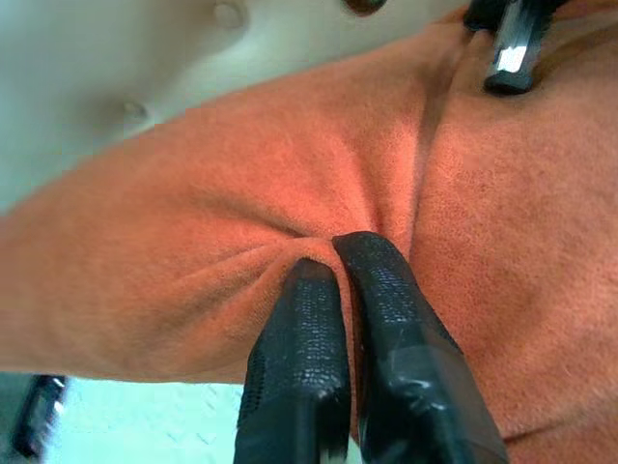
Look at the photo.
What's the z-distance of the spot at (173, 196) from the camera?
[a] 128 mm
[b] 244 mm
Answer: a
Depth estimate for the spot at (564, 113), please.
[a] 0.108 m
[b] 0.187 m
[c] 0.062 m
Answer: a
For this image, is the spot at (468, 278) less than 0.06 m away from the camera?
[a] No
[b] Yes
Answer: a
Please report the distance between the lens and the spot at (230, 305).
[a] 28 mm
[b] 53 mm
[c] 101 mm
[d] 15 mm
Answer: c
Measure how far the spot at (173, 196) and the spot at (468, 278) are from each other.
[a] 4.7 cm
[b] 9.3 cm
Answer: b
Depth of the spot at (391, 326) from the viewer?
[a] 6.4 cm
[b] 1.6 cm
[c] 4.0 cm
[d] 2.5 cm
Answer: a
